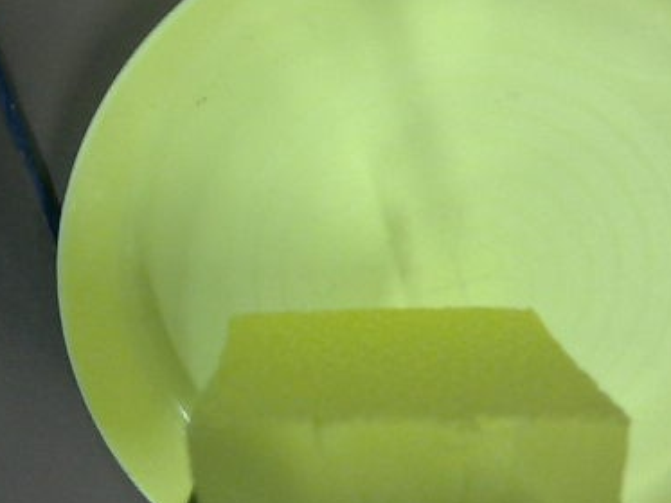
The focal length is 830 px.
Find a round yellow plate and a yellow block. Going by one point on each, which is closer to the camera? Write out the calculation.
Round yellow plate: at (504, 153), depth ≈ 19.7 cm
Yellow block: at (409, 457), depth ≈ 10.8 cm
Comparison: 10.8 < 19.7
Closer to the camera: yellow block
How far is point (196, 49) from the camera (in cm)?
18.7
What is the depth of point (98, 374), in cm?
20.2
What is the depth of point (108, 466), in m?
0.235
